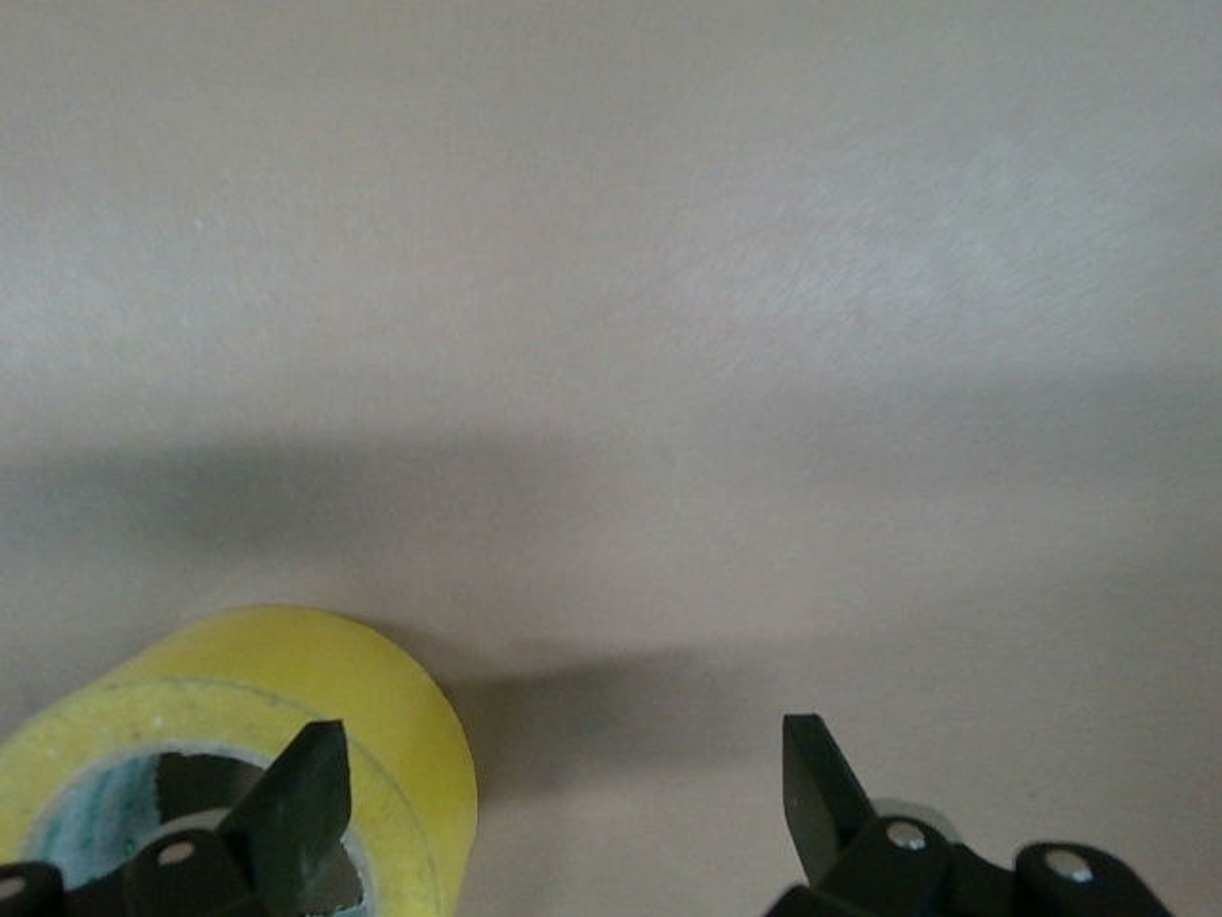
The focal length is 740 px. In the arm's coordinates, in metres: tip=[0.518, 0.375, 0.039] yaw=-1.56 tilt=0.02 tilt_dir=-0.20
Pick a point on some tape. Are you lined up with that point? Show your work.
Tape: pixel (226, 688)
Where the gripper would land: (575, 661)
Error right in the picture ≈ -0.073 m
Error up in the picture ≈ 0.012 m (as if seen from straight overhead; perspective puts the point's pixel below the landing spot)
Picture right, in the arm's axes = (cos(yaw), sin(yaw)) = (cos(-1.56), sin(-1.56)) = (0.011, -1.000)
Picture up, in the arm's axes = (-sin(yaw), cos(yaw)) = (1.000, 0.011)
Move = error right × picture right + error up × picture up = -0.073 × (0.011, -1.000) + 0.012 × (1.000, 0.011) = (0.011, 0.073) m
Goal = tip + move = (0.518, 0.375) + (0.011, 0.073) = (0.529, 0.448) m
Length of the move = √(0.011² + 0.073²) = 0.074 m
Lined up (within 0.02 m)? 0.074 ≥ 0.02, so no
